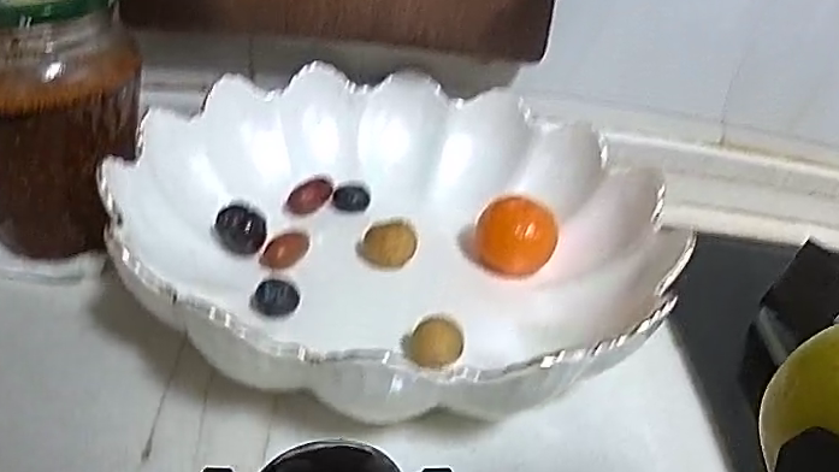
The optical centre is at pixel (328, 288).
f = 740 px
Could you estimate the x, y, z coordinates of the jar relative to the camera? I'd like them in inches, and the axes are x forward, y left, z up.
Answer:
(13.4, 5.3, 3.6)
